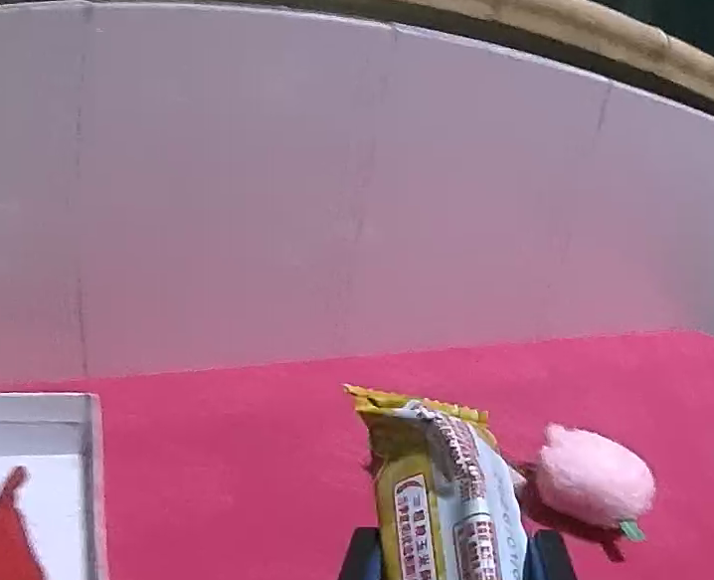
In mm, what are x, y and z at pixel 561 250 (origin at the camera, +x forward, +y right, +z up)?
(512, 176, 38)

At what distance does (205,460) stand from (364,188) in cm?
21.0

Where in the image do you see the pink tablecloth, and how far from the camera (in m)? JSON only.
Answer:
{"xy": [265, 493], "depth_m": 0.328}

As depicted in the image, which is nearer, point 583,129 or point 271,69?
point 271,69

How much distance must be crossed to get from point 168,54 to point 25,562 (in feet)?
0.930

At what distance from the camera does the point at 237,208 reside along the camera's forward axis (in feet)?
1.311

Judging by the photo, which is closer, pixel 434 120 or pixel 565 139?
pixel 434 120

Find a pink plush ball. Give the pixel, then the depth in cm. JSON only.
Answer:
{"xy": [597, 483], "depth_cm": 31.5}

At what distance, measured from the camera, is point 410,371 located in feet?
1.532

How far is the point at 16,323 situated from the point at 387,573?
360 mm

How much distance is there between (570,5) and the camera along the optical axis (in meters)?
0.456

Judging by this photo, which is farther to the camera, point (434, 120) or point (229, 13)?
point (434, 120)

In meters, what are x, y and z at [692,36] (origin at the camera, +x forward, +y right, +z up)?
(0.668, 0.417, 0.353)

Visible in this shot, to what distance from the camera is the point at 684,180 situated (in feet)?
1.743

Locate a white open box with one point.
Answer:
(83, 475)

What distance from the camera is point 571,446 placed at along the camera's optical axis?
0.333 metres

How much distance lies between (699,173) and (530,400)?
0.994 feet

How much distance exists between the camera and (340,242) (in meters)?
0.437

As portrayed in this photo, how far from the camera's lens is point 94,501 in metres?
0.253

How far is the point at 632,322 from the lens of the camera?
1.927 feet
